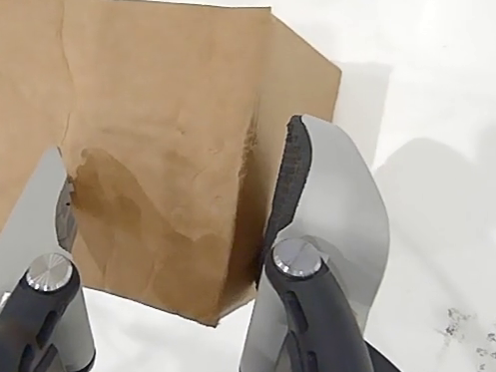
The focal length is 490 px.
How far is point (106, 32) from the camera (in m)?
0.112
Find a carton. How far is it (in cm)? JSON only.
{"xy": [158, 105], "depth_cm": 10.7}
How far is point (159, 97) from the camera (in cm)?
10.7
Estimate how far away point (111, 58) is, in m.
0.112
